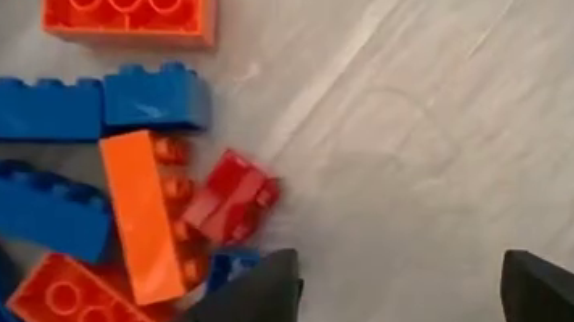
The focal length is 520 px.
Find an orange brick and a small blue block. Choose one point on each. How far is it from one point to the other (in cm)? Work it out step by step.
Orange brick: pixel (145, 156), depth ≈ 19.3 cm
Small blue block: pixel (160, 100), depth ≈ 19.3 cm
Offset across the image ≈ 2.2 cm
Depth offset = 19.3 - 19.3 = 0.0 cm
Total distance = √(offset across the image² + depth offset²) = √(2.2² + 0.0²) = 2.2 cm
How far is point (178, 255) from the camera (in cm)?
19.4
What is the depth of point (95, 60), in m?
0.227
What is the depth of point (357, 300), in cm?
22.6
